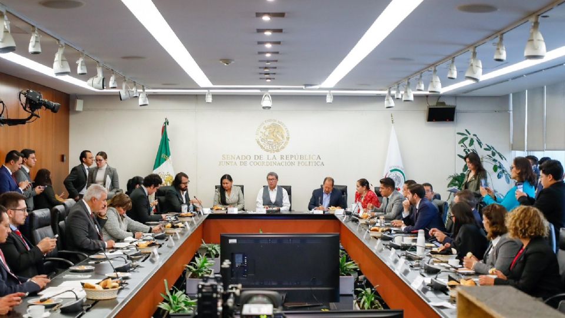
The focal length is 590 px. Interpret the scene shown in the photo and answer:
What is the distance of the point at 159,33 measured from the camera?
560 cm

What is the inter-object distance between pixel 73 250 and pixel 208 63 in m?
3.10

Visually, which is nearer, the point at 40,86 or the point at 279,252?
the point at 279,252

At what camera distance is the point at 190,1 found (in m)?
4.25

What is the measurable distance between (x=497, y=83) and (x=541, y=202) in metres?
4.28

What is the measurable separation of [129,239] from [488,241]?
3130 mm

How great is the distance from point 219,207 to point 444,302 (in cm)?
567

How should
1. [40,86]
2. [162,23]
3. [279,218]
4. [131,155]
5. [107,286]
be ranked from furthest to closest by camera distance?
[131,155] > [40,86] > [279,218] > [162,23] > [107,286]

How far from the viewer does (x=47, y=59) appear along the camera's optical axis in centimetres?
695

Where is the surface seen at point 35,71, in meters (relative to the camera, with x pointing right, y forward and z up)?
(-3.26, 7.83, 1.15)

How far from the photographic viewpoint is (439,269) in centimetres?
410

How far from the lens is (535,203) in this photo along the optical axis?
218 inches

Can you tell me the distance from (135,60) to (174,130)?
4.28m

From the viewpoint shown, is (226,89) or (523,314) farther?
(226,89)

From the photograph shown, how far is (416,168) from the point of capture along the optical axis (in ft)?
37.4

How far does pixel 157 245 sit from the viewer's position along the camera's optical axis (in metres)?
5.26

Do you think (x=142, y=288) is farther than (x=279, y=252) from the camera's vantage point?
Yes

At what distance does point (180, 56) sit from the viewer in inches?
275

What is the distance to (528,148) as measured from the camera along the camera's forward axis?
10523 millimetres

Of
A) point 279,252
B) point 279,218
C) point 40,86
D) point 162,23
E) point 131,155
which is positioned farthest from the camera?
point 131,155

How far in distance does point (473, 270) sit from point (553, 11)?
2046 mm

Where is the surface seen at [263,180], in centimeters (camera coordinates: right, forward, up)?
(-35, 1127, -41)

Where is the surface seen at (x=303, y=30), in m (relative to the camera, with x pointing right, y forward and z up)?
(0.19, 5.30, 1.15)
